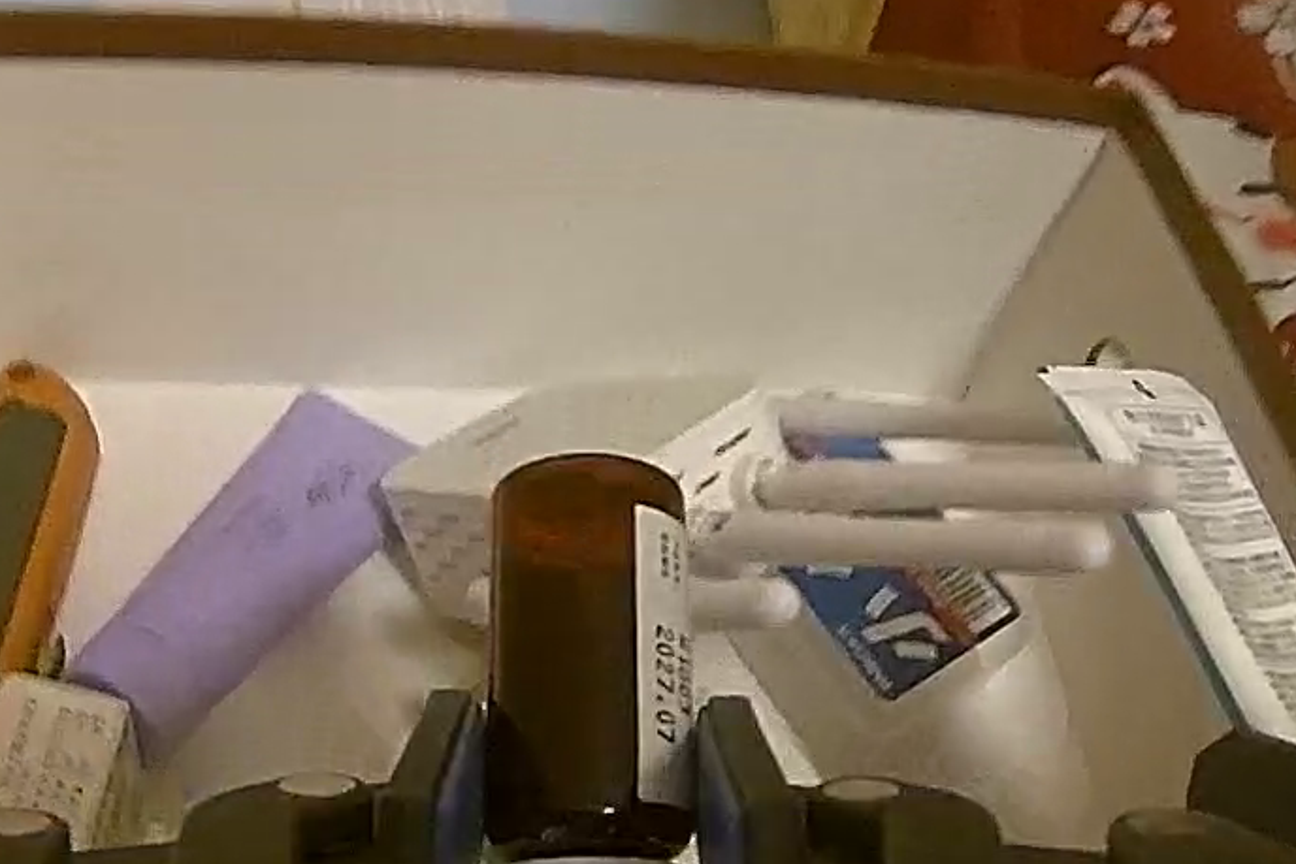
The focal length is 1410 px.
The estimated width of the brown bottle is 21 millimeters.
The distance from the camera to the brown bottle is 155 millimeters.
